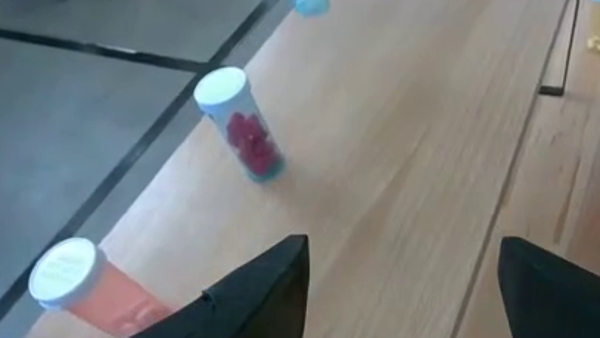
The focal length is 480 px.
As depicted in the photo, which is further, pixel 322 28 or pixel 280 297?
pixel 322 28

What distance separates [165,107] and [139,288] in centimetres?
190.0

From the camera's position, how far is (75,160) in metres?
1.998

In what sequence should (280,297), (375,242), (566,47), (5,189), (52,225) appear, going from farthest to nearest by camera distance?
1. (5,189)
2. (52,225)
3. (566,47)
4. (375,242)
5. (280,297)

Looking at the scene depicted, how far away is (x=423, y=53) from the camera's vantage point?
299 mm

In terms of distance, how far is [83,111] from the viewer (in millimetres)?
2203

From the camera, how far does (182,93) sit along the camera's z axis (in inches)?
81.38

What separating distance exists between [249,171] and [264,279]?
192mm

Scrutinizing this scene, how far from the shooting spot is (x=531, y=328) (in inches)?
3.32

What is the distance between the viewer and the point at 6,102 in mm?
2442

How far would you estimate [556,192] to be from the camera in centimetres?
36.4

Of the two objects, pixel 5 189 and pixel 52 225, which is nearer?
pixel 52 225

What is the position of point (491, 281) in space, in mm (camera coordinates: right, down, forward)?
(143, 84, 338)

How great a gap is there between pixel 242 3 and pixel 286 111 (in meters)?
2.258

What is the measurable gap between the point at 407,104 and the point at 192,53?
209.2 cm

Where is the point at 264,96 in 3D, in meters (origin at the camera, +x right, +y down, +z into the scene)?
(-0.022, -0.047, 0.321)

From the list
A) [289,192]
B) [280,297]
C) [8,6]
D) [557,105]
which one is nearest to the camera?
[280,297]

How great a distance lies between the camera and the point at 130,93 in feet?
7.151

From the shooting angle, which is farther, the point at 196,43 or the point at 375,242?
the point at 196,43

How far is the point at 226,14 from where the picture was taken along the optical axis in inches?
94.18

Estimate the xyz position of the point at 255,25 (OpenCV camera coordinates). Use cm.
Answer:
(-19.3, -65.5, 224.8)

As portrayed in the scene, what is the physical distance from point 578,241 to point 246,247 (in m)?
0.252

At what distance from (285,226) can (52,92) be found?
2.439 meters
